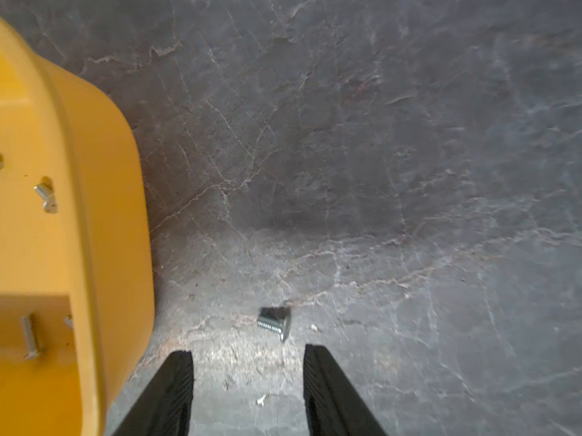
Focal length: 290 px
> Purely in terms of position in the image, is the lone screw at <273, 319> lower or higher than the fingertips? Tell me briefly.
In the image, the lone screw at <273, 319> appears higher than the fingertips.
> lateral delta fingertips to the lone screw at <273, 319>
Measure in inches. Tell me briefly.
Approximately 0.5 inches right.
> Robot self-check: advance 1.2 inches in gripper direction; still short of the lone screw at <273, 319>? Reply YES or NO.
YES
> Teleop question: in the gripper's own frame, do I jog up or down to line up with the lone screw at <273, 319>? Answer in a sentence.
Move the gripper down.
